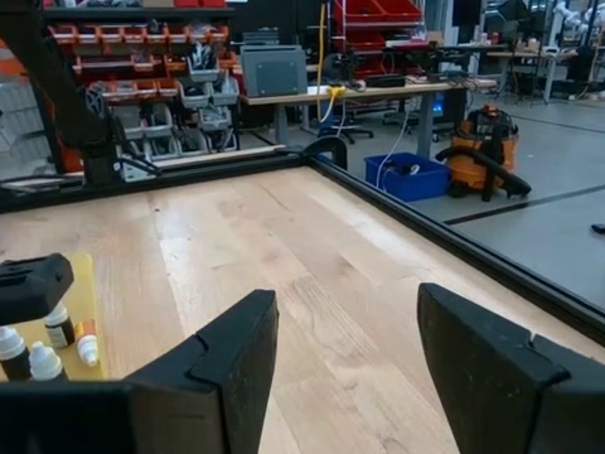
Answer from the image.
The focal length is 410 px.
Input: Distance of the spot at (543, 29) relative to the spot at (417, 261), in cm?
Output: 496.8 cm
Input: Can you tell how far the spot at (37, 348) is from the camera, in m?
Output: 0.270 m
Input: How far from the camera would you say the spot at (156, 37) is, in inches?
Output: 80.1 in
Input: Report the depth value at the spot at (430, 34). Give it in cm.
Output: 398.0 cm
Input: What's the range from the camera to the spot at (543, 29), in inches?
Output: 166.7 in
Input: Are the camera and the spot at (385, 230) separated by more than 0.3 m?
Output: yes
